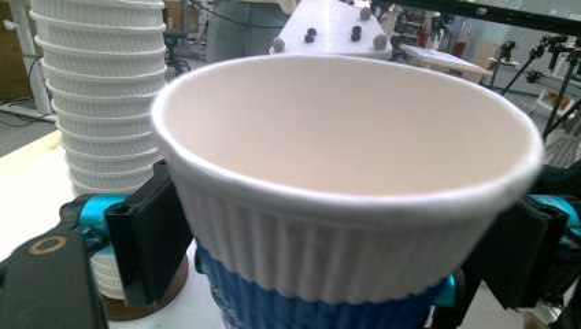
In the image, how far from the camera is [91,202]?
8.1 centimetres

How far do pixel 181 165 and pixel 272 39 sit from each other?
46.74 inches

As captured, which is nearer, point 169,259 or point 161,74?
point 169,259

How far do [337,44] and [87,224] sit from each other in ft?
0.395

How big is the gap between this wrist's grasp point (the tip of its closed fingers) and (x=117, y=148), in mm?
175

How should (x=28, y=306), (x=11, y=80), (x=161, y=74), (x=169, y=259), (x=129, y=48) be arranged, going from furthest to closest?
(x=11, y=80) → (x=161, y=74) → (x=129, y=48) → (x=169, y=259) → (x=28, y=306)

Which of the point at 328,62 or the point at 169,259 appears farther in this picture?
the point at 328,62

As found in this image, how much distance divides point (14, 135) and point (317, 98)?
2.230 metres

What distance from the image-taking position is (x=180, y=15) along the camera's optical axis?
375.8cm

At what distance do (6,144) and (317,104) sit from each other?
2125mm

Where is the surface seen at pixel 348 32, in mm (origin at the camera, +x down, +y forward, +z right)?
(-62, 140, 27)

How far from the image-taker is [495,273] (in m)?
0.076

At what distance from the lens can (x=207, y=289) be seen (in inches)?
13.05

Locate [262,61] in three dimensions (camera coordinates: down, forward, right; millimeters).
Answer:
(-33, 95, -9)

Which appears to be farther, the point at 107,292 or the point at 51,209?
the point at 51,209

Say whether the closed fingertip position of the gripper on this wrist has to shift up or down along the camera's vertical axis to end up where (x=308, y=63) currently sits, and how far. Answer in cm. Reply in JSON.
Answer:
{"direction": "up", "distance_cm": 4.1}

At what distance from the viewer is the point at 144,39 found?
0.201 meters

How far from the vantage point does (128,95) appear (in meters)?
0.208

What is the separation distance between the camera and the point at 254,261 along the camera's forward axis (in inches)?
2.17

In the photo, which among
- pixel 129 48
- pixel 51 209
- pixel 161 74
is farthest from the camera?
pixel 51 209

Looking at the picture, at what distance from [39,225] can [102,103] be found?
27.9 centimetres

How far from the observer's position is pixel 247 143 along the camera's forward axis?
0.098m

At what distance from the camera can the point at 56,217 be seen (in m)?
0.387

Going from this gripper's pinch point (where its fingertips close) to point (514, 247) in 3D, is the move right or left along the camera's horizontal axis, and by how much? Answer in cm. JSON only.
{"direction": "right", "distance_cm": 4.4}

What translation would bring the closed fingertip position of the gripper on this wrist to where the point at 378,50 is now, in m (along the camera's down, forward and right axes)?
(-0.059, 0.021, 0.030)

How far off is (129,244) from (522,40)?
247.6 cm

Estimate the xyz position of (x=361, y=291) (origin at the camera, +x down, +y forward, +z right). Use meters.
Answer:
(0.023, 0.054, 0.013)
